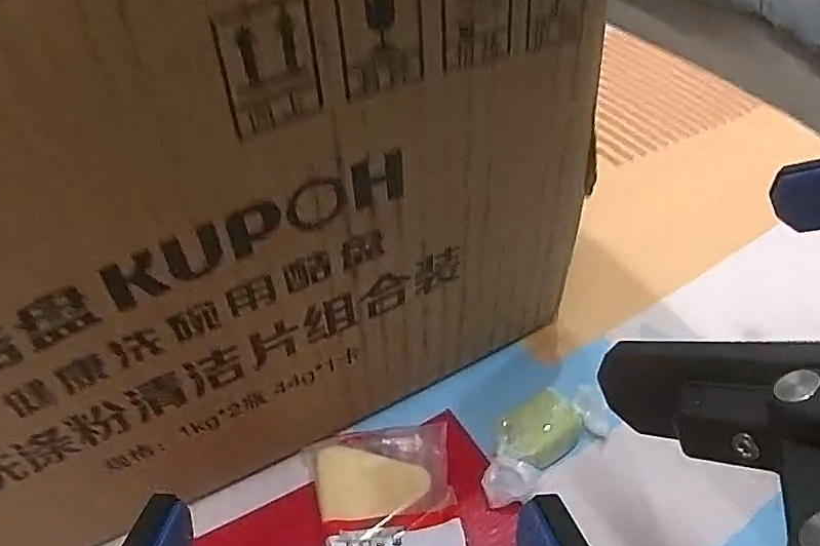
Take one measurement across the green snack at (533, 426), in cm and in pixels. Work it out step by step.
Physical size ≈ 2.0 cm
Opposite edges: (518, 405), (557, 460)
Apparent size = sqrt((557 - 518)^2 + (460 - 405)^2) = 67 px
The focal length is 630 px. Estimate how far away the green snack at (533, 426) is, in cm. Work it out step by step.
Distance = focal length * physical size / apparent size = 630 * 2.0 / 67 = 18.8 cm
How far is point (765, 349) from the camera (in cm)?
8.0
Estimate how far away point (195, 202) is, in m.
0.111
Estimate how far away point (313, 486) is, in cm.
18.4
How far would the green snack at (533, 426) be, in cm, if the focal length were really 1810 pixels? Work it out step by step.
Distance = focal length * physical size / apparent size = 1810 * 2.0 / 67 = 54.0 cm
